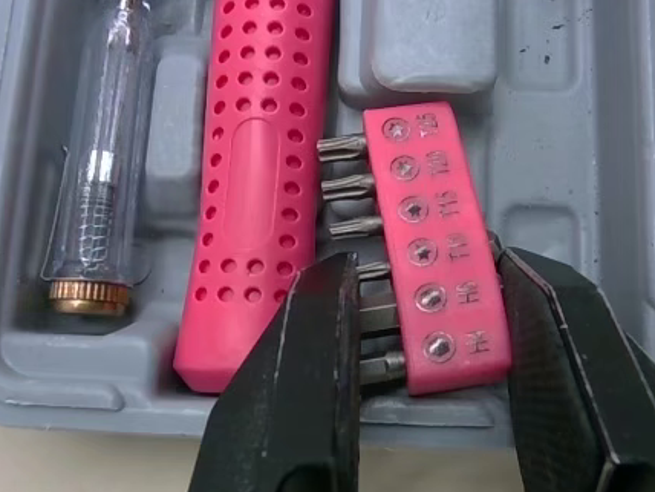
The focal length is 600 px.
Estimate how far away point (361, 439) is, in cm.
9.0
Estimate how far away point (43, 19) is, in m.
0.105
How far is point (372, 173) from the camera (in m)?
0.101
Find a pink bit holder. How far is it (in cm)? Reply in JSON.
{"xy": [435, 246], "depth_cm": 9.5}
